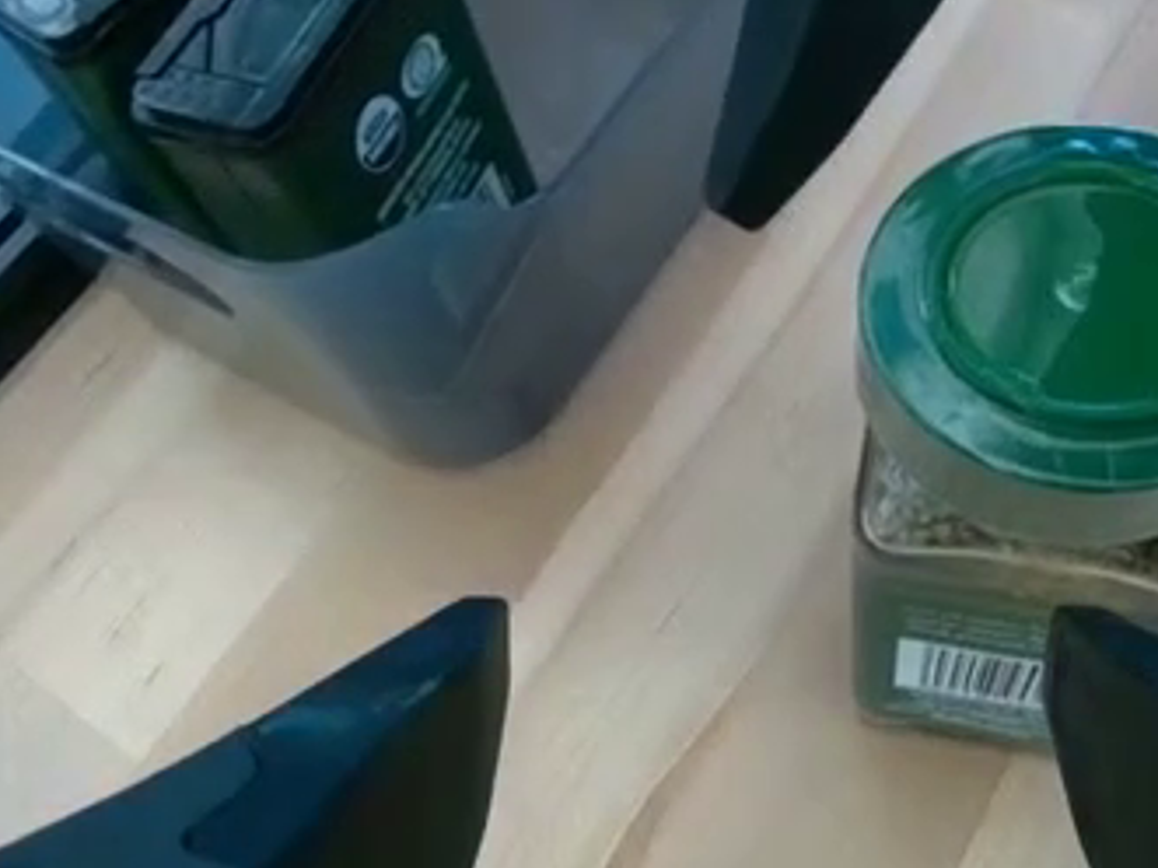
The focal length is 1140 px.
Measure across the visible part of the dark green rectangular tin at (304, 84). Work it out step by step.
Physical size ≈ 6.0 cm
Edges: (160, 141), (470, 21)
Size in the image = √((470 − 160)² + (141 − 21)²) = 332 px
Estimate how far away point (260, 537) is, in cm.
23.8
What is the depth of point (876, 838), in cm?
19.3
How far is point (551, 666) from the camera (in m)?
0.22
